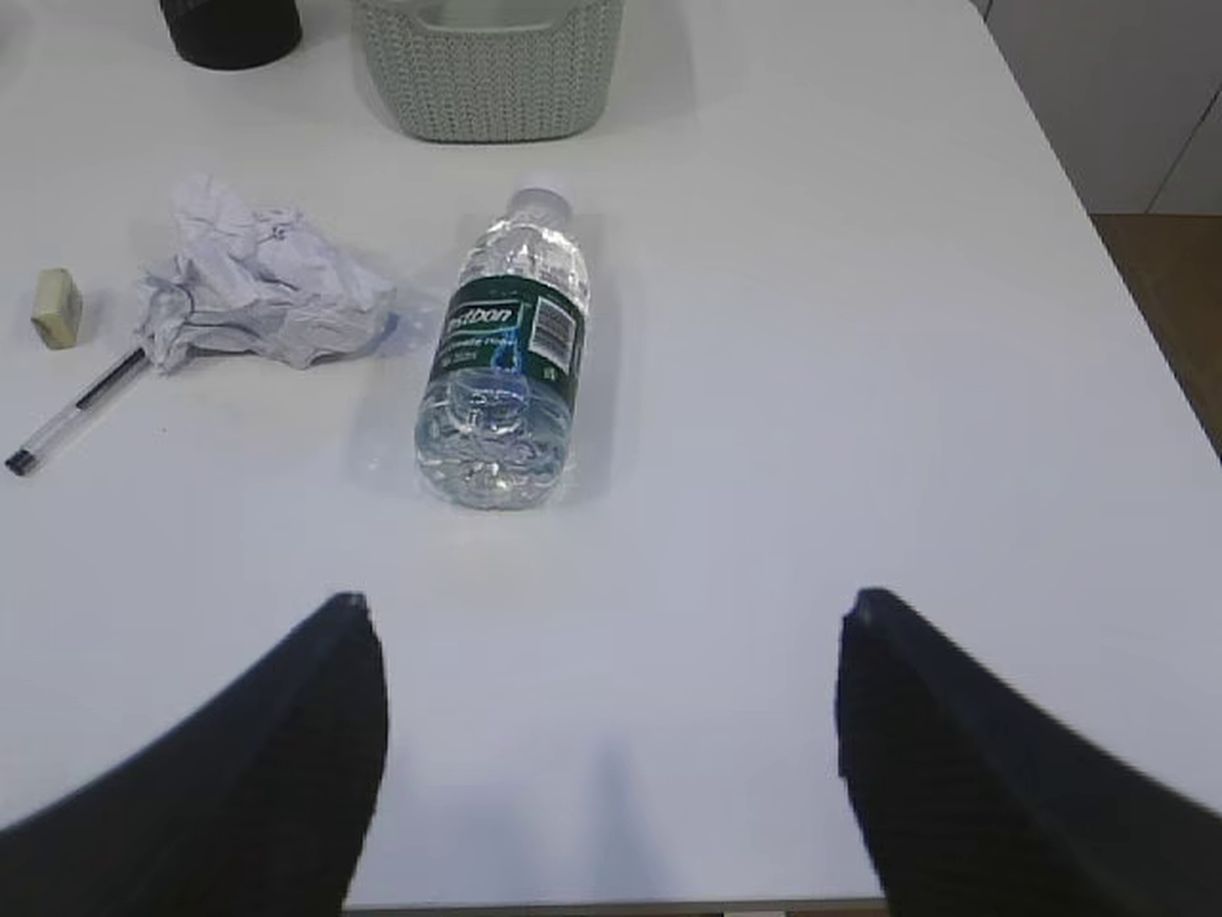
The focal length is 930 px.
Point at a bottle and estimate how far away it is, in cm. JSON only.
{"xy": [493, 425], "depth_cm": 35.8}
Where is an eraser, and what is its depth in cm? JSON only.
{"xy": [58, 300], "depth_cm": 43.3}
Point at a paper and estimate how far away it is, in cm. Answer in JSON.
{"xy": [256, 285], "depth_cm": 40.2}
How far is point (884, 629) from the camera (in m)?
0.104
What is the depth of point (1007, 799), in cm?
7.5
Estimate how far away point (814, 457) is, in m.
0.416
